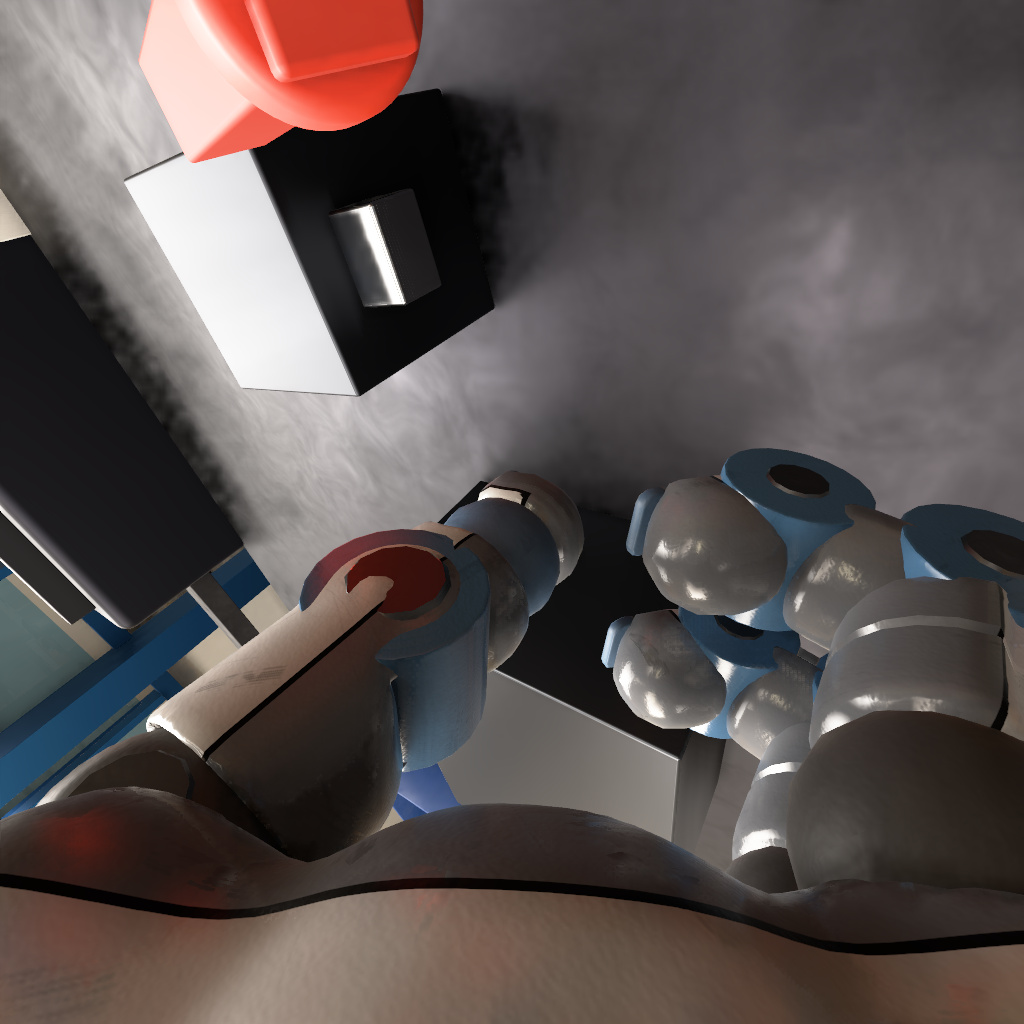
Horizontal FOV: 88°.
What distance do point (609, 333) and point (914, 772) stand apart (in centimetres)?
30.9

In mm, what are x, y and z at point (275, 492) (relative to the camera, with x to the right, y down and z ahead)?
(-340, -28, 763)

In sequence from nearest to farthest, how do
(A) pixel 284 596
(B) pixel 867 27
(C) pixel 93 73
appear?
(B) pixel 867 27 < (C) pixel 93 73 < (A) pixel 284 596

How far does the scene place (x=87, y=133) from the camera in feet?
1.608

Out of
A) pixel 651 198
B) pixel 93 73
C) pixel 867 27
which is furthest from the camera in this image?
pixel 93 73

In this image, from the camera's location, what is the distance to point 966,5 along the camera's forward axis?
17.8 centimetres

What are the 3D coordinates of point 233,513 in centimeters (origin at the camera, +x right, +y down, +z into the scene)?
(-48.6, 0.3, 92.4)

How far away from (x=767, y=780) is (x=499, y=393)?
0.353 m

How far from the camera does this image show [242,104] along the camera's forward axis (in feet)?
0.385

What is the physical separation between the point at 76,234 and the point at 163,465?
1.156 ft

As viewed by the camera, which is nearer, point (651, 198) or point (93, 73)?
point (651, 198)

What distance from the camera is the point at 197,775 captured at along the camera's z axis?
0.170 ft

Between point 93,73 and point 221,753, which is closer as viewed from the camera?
point 221,753

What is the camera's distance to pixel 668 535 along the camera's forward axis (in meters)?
0.077

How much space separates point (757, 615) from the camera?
0.269ft

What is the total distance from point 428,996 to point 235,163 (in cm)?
28.7

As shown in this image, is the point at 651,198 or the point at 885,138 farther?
the point at 651,198

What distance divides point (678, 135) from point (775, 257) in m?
0.072

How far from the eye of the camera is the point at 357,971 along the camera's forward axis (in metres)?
0.027

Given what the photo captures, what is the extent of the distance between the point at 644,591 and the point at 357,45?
31.0cm

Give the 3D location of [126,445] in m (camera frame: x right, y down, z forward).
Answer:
(-0.594, -0.102, 0.817)

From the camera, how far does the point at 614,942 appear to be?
0.093ft

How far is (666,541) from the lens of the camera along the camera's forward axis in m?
0.077
